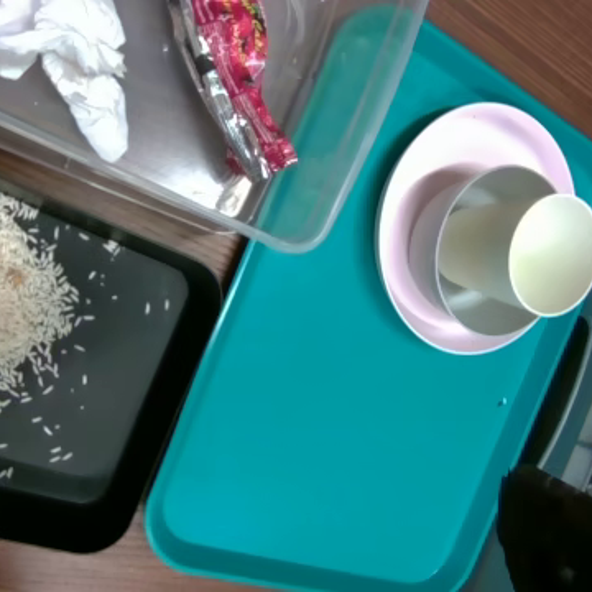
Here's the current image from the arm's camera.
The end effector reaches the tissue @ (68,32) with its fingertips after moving 3 inches to the left, 3 inches up and 8 inches forward.
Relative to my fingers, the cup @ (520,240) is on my right.
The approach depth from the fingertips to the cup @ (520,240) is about 9 inches.
